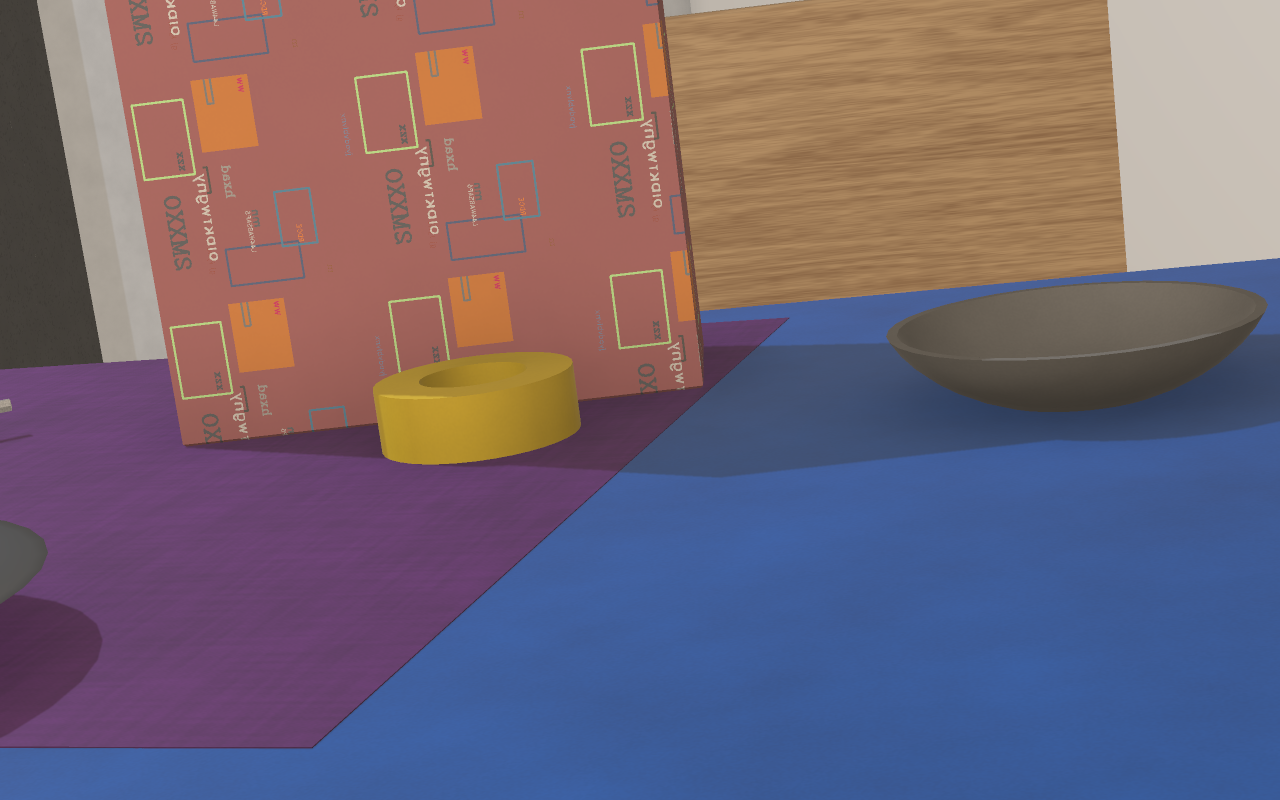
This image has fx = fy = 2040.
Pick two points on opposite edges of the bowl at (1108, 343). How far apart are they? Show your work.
Actual size: about 8.9 cm
Endpoints: (908, 362), (1251, 331)
Size in the image = sqrt((1251 - 908)^2 + (362 - 331)^2) = 344 px
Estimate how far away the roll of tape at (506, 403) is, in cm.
58.1
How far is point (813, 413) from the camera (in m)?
0.582
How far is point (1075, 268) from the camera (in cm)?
216.0
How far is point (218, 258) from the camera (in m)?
0.628
